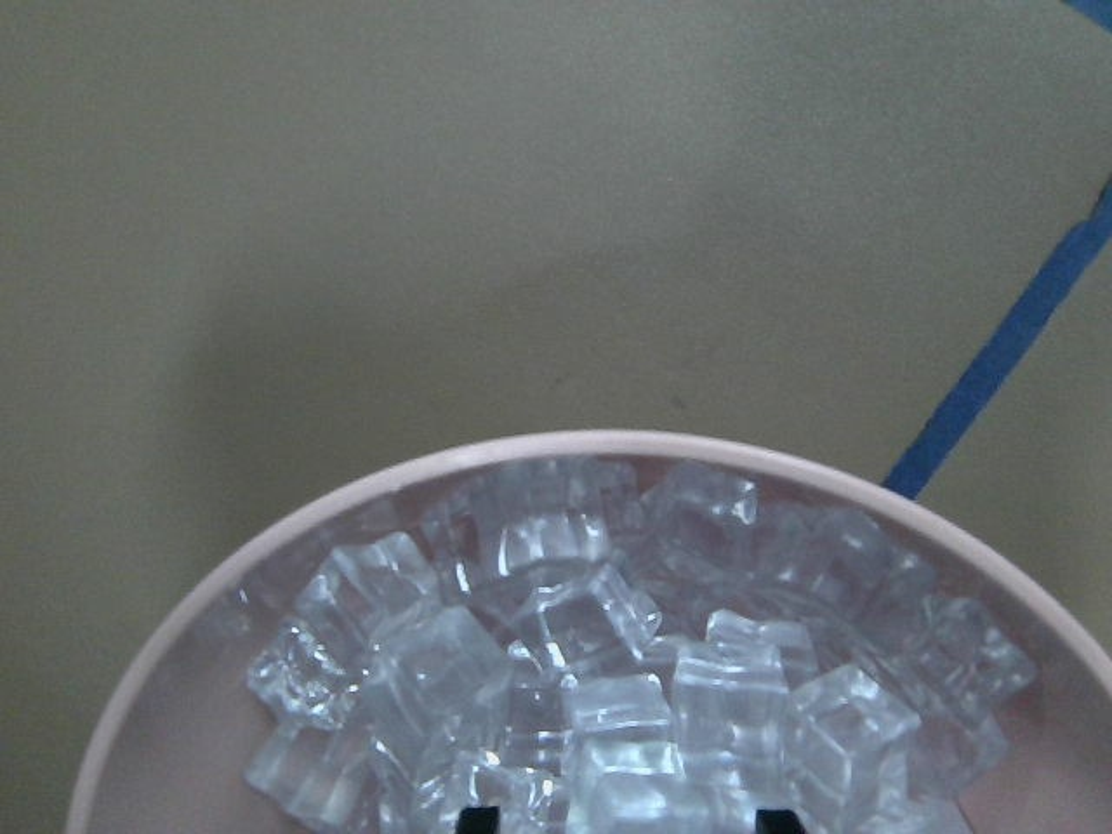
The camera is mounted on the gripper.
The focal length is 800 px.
Input: Is the ice at [727, 687] too wide for the fingers, given they open to 4 cm?
Output: No
Input: To reach the pink bowl at [183, 725], which way would the ice at [727, 687] need to slide across the image, right or left?
Output: Left
